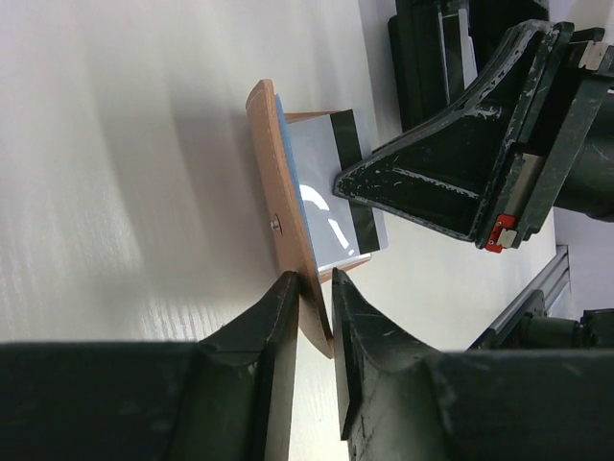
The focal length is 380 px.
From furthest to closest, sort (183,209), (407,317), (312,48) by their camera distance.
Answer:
(407,317) → (312,48) → (183,209)

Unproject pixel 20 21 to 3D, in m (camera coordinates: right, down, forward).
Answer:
(-0.102, -0.074, 0.131)

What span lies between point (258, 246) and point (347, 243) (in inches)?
2.10

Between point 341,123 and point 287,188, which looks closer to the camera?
point 287,188

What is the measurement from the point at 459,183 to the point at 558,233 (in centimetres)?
66.9

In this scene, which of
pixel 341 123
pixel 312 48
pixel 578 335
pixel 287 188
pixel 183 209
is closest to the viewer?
pixel 287 188

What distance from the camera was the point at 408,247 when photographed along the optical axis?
0.310 m

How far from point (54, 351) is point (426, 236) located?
324 millimetres

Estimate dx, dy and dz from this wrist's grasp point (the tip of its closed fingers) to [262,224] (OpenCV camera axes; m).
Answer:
(-0.028, -0.023, 0.055)

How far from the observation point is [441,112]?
0.193 meters

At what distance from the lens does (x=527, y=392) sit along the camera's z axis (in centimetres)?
3.1

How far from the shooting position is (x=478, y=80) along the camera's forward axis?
0.180m

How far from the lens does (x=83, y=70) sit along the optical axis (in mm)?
144

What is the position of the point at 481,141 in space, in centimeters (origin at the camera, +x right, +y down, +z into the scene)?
(8.2, -4.4, 18.1)

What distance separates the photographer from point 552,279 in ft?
2.095

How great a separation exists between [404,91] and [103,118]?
0.698 ft

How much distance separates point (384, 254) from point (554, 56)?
16.7cm

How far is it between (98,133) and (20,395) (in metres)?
0.141

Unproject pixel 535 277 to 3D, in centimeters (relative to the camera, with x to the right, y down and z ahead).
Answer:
(34.9, 7.2, 57.9)

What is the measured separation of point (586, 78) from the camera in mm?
144

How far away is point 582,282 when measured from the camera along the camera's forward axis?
2.370ft

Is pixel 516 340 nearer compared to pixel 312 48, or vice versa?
pixel 312 48

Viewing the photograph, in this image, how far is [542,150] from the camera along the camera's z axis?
0.535ft

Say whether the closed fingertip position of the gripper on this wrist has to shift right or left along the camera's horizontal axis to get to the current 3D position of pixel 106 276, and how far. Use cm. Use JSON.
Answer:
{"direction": "left", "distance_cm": 8.3}

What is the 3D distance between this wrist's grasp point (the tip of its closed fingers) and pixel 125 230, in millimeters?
81

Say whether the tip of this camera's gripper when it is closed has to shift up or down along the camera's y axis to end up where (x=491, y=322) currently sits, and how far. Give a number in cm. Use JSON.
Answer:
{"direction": "down", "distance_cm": 8.9}

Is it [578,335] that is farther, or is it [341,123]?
[578,335]
